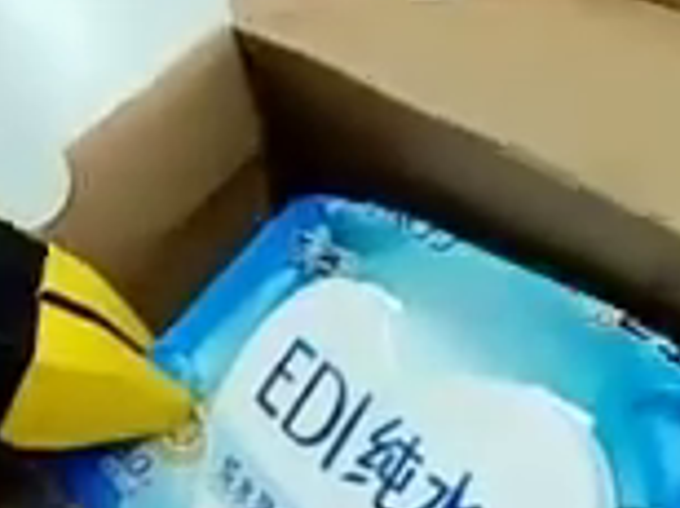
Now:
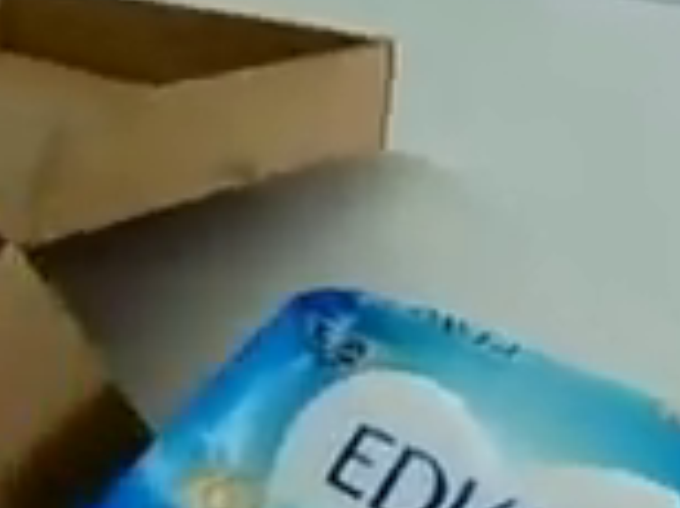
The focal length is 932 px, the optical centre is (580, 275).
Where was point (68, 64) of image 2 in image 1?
out of view
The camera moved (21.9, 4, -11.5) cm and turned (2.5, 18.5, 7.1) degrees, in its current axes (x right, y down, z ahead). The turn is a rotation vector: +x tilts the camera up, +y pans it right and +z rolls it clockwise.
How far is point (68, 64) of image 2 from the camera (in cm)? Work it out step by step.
Same point in image 1: out of view, so can't triangulate
Depth ≈ 42.0 cm
